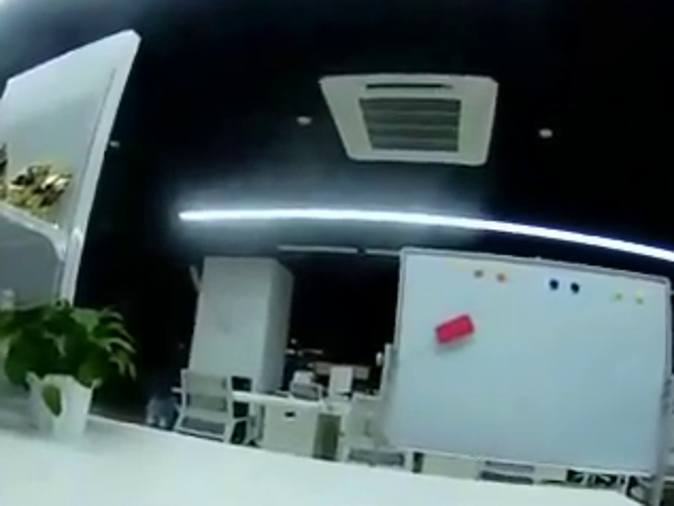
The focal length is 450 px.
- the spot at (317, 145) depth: 3.4 m
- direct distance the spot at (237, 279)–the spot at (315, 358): 1.5 m
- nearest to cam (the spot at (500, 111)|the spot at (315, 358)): the spot at (500, 111)
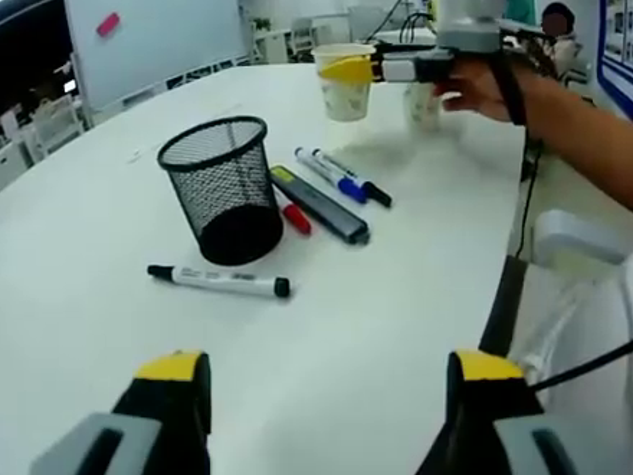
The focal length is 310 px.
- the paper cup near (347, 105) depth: 0.3 m
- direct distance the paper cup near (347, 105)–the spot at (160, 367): 0.3 m
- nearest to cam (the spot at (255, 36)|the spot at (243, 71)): the spot at (243, 71)
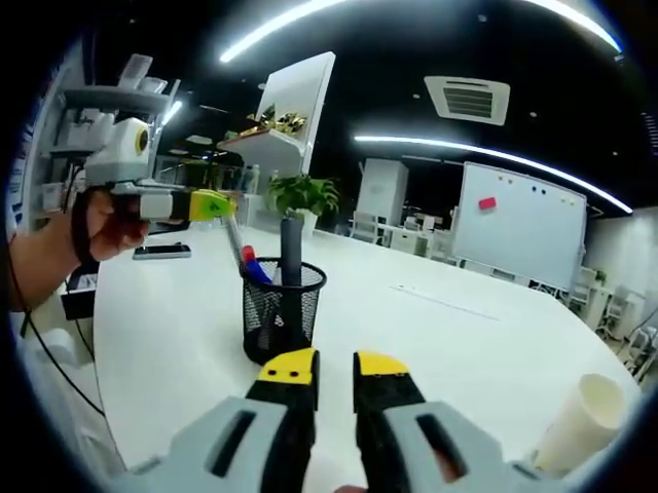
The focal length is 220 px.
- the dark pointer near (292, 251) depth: 0.2 m
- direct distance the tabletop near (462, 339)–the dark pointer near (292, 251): 0.3 m
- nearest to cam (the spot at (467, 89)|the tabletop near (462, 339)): the tabletop near (462, 339)
